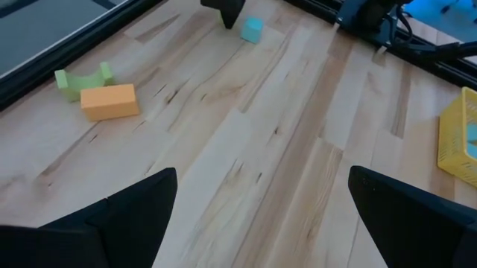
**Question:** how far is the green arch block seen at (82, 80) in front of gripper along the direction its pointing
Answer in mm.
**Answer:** Around 240 mm.

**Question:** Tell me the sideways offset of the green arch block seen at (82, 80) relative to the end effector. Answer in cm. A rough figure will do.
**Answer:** Left: 23 cm.

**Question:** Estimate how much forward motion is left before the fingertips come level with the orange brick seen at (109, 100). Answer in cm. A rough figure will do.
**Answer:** Around 19 cm.

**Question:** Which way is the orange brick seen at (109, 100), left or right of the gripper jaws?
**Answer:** Left.

